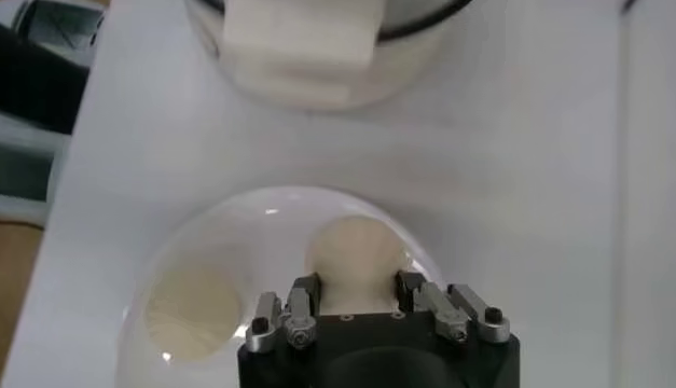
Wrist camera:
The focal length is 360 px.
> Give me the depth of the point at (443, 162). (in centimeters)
About 40 centimeters.
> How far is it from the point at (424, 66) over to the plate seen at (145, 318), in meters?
About 0.38 meters.
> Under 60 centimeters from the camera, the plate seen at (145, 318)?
Yep.
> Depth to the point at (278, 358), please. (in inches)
About 5 inches.
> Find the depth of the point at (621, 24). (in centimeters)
About 45 centimeters.
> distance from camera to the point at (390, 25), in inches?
About 10 inches.
